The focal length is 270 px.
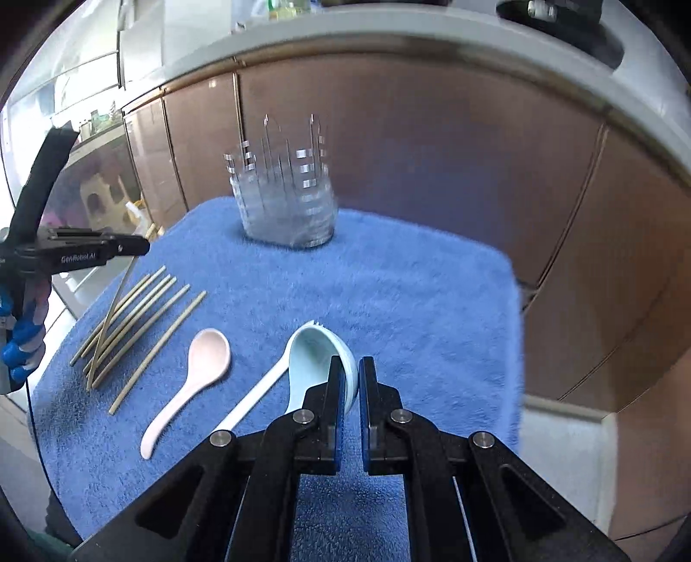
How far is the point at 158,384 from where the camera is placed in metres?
0.206

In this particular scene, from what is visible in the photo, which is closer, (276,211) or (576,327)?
(276,211)

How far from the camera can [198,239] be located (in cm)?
38.2

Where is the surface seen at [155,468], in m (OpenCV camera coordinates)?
(-0.173, 0.152, 0.147)

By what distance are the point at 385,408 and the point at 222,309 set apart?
252 millimetres

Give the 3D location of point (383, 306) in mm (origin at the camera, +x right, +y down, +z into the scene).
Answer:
(34, 13, 285)

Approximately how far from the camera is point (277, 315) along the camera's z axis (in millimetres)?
275

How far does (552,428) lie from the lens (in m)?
0.577

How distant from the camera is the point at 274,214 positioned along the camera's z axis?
12.76 inches

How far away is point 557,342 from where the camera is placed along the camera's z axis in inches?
16.95

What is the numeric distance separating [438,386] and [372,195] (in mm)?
303

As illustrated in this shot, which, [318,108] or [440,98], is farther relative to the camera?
[318,108]

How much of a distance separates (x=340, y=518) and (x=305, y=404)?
133mm

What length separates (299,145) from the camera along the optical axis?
1.239ft

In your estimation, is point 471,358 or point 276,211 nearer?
point 471,358

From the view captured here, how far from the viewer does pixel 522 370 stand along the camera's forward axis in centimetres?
22.7

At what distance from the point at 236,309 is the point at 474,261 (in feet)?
1.025

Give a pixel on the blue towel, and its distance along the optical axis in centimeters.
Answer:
[432,294], 29.8 centimeters

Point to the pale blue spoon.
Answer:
[310, 359]
